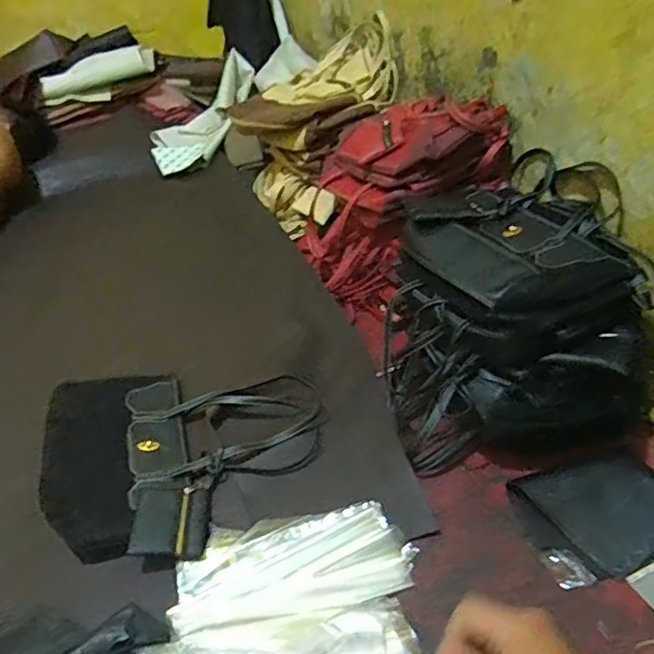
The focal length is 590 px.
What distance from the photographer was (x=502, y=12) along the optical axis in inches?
48.50

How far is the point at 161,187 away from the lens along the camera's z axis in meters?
2.21

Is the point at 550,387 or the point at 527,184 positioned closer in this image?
the point at 550,387

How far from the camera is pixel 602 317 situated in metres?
0.90

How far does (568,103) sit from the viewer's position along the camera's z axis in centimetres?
110.3

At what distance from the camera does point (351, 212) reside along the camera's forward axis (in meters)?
1.38

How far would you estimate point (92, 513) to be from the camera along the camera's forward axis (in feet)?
2.94

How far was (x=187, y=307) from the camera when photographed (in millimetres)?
1605

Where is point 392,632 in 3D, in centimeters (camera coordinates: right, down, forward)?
(8.4, 39.5, 73.2)

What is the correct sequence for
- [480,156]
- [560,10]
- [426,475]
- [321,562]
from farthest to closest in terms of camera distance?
[480,156], [560,10], [426,475], [321,562]

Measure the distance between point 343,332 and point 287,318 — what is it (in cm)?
19.3

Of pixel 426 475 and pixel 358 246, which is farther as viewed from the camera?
pixel 358 246

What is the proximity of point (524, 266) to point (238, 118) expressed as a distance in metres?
1.20

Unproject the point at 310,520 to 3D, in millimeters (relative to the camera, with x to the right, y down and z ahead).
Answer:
(-25, 306, 910)

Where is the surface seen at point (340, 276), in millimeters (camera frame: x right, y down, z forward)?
(33, -122, 1489)

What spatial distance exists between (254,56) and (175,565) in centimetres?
242.0

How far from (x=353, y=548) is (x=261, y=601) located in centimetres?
15.6

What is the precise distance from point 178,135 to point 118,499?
1.80 meters

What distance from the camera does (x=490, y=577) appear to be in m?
0.82

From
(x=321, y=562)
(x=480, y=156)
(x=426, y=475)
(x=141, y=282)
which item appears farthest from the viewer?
(x=141, y=282)

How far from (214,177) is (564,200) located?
54.48 inches

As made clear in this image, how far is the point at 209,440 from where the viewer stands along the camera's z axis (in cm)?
107.0

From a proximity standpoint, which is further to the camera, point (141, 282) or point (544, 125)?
point (141, 282)
